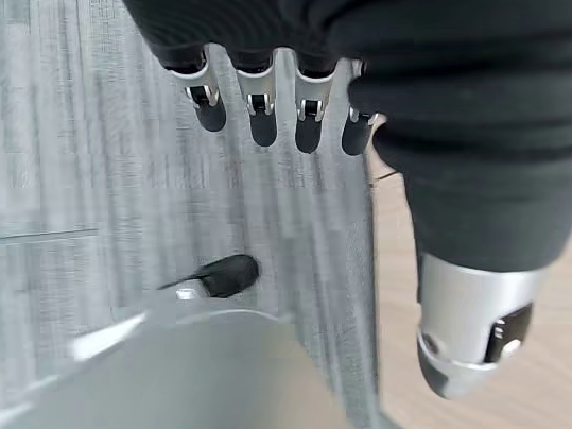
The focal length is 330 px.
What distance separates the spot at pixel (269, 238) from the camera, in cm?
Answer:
Roughly 61 cm from the viewpoint.
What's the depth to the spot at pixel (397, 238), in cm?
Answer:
Close to 62 cm.
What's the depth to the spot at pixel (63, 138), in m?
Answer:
I'd say 0.55 m.
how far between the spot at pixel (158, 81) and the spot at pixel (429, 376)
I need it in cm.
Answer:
That's roughly 64 cm.
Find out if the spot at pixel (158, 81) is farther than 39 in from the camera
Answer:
No.
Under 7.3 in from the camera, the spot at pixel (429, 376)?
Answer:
Yes.
